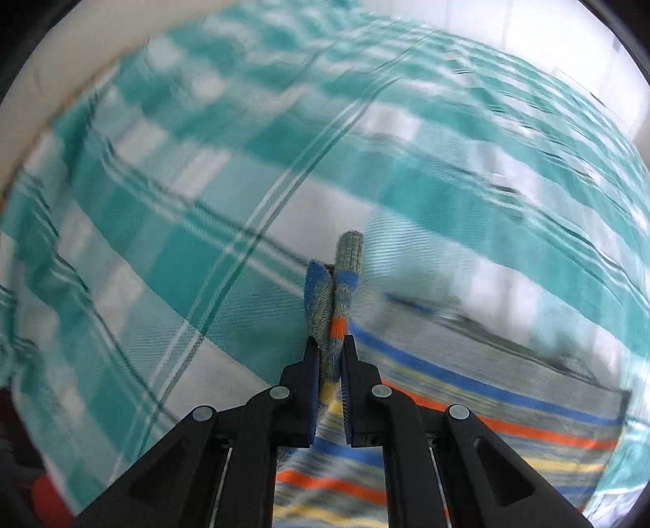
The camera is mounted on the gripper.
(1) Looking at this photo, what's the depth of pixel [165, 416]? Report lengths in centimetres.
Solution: 15.0cm or so.
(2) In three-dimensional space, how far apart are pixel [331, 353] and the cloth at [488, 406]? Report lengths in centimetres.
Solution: Best guess: 13.4cm.
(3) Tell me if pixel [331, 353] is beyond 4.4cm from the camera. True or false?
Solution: true
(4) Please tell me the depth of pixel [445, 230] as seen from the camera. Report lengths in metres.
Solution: Estimated at 0.200m.
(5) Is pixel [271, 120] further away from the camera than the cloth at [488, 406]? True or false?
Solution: true
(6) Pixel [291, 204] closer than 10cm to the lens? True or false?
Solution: false
